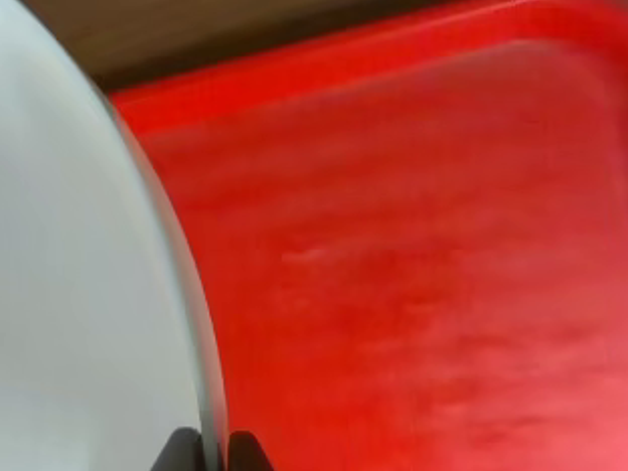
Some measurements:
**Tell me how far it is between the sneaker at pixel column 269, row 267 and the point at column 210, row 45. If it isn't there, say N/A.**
N/A

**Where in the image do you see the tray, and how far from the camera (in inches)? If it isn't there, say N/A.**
column 459, row 306, 9.7 inches

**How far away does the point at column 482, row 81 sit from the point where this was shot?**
9.3 inches

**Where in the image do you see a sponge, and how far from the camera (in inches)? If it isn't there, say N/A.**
N/A

